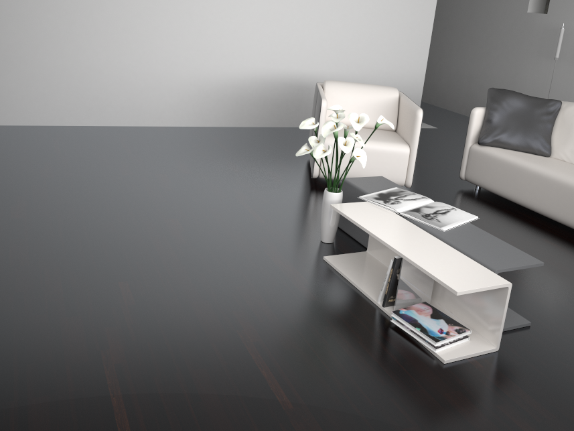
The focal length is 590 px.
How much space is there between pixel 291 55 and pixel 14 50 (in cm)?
263

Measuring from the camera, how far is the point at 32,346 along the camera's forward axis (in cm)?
227

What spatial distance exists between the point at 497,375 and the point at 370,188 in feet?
4.41

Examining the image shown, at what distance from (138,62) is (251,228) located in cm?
263

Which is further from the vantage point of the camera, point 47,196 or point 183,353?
point 47,196

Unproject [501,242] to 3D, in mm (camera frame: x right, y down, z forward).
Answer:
(1035, 125, 2890)

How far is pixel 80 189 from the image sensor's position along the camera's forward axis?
3.85 metres

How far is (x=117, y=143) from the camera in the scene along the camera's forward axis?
4971 mm

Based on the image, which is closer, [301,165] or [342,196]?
[342,196]

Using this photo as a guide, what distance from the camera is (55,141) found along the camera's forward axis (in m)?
4.81

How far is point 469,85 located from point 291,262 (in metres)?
5.87

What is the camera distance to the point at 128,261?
2.99 m

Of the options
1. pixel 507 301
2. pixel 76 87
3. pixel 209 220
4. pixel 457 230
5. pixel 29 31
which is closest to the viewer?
pixel 507 301

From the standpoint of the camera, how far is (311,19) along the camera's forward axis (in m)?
5.91

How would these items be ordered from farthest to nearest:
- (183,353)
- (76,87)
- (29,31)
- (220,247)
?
(76,87) > (29,31) > (220,247) > (183,353)

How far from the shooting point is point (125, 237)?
10.6 ft

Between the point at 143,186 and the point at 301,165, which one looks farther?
the point at 301,165

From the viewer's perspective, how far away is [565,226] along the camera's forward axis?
4192 mm

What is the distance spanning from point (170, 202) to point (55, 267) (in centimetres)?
107

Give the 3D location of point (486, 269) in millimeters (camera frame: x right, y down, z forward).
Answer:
(851, 224, 2577)

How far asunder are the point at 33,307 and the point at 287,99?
410 cm

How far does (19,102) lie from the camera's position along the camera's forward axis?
5090mm

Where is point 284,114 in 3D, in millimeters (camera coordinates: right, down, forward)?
(-21, -1063, 6194)
